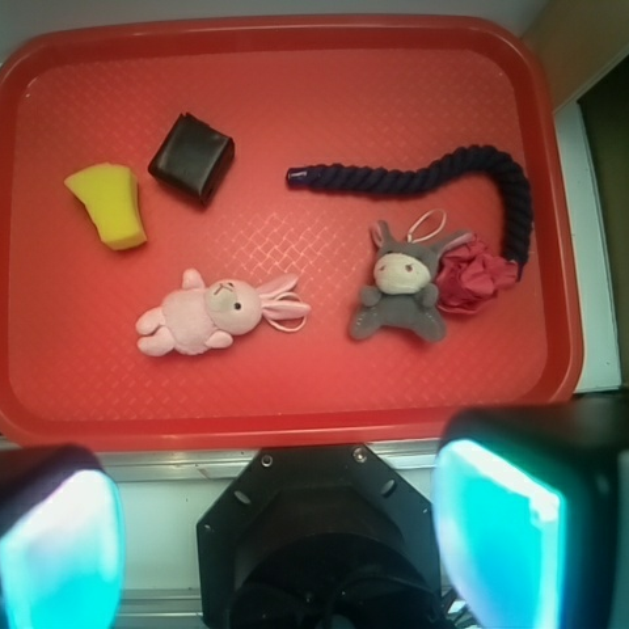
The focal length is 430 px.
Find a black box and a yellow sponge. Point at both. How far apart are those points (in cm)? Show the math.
Black box: pixel (190, 157), depth ≈ 28.1 cm
Yellow sponge: pixel (109, 206), depth ≈ 27.3 cm
Difference in the image plane ≈ 6.1 cm
Depth difference = 28.1 − 27.3 = 0.8 cm
Distance = √(difference in the image plane² + depth difference²) = √(6.1² + 0.8²) = 6.2 cm
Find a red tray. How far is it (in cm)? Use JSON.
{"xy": [279, 417], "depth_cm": 28.6}
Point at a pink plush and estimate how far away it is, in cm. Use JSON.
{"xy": [206, 315], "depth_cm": 26.3}
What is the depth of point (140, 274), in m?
0.29
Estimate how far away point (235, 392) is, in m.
0.29
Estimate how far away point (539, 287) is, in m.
0.30
